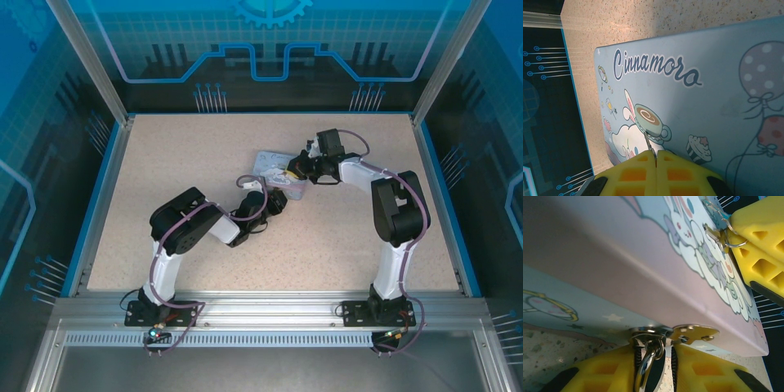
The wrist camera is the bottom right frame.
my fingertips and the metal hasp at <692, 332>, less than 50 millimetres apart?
Yep.

